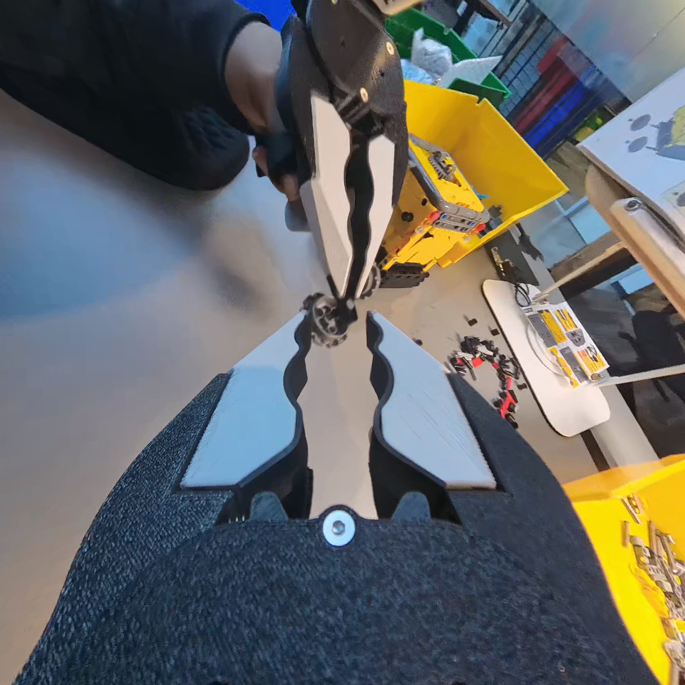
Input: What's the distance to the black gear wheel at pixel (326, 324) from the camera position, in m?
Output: 0.177 meters
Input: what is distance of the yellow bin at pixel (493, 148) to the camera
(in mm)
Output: 507 millimeters
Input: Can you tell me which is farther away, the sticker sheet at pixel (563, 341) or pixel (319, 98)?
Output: the sticker sheet at pixel (563, 341)
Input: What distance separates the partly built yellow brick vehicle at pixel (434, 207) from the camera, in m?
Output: 0.228 meters
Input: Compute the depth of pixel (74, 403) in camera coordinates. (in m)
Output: 0.159 meters
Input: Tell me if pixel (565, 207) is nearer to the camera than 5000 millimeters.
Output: yes
